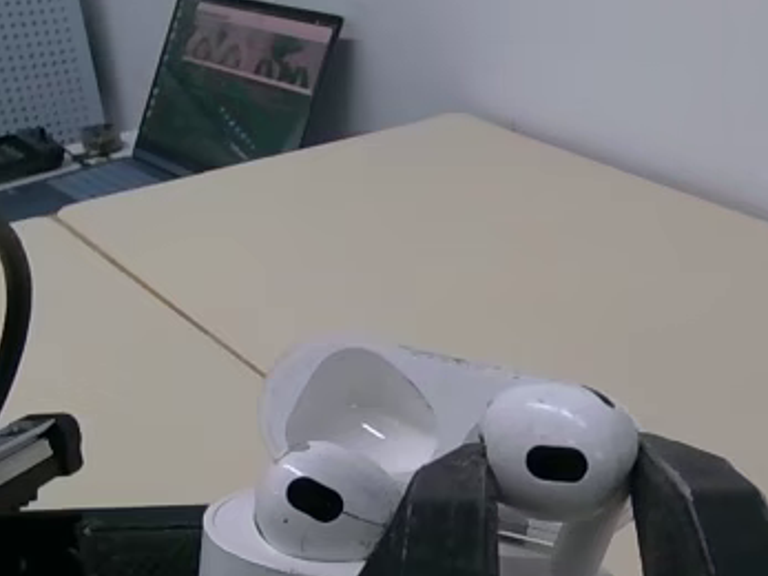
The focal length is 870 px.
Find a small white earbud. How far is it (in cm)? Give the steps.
Location: (326, 501)
Endpoints: (296, 557), (350, 450)
Size in pixels = √((350 - 296)² + (557 - 450)²) = 120 px
True size ≈ 1.4 cm
Distance from the camera = focal length × true size / size in pixels = 870 × 1.4 / 120 = 10.2 cm
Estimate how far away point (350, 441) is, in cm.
11.4
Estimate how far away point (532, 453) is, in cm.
9.3
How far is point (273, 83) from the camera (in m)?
0.95
